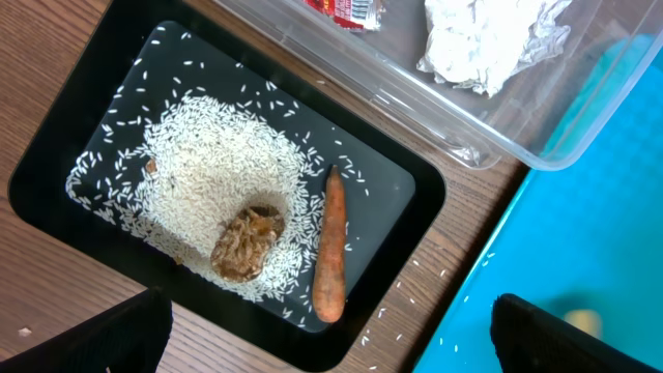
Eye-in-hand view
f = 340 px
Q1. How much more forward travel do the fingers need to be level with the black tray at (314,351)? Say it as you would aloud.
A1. Twelve centimetres

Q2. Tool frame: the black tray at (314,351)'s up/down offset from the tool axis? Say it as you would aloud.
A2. Down seventeen centimetres

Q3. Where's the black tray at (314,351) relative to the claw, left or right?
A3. Left

